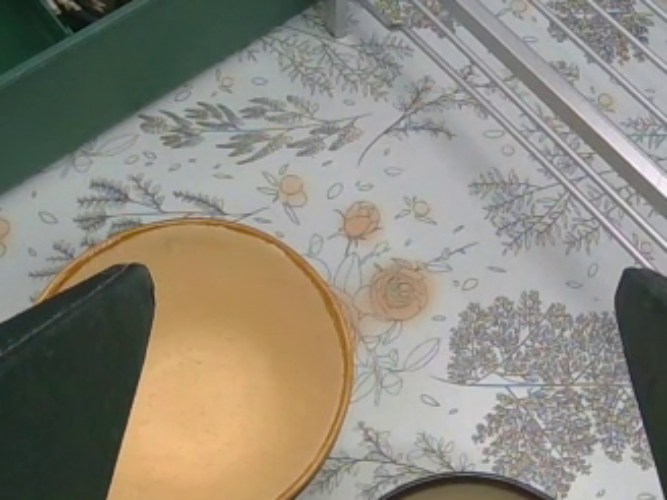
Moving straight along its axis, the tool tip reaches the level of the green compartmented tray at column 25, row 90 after 144 millimetres.
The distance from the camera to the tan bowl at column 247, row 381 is 278 millimetres.
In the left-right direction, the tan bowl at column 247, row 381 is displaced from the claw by 49 millimetres to the left.
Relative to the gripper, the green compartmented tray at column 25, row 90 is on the left.
